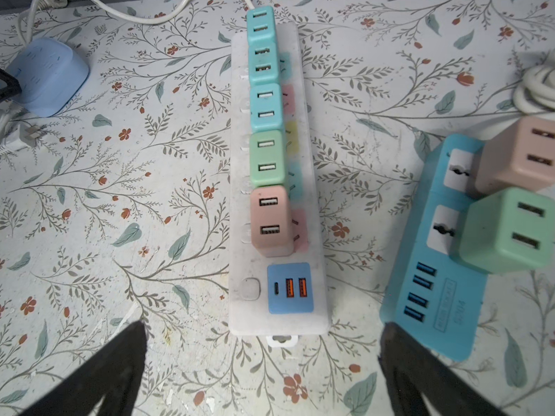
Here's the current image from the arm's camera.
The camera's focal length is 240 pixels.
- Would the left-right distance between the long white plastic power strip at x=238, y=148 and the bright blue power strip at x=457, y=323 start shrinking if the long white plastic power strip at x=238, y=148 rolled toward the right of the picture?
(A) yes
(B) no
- A
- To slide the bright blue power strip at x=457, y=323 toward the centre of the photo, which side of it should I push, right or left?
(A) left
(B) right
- B
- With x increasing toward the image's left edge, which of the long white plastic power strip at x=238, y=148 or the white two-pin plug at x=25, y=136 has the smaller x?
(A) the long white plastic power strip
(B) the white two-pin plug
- A
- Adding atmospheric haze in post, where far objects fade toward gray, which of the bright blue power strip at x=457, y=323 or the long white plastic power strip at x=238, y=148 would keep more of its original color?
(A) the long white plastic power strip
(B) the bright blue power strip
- B
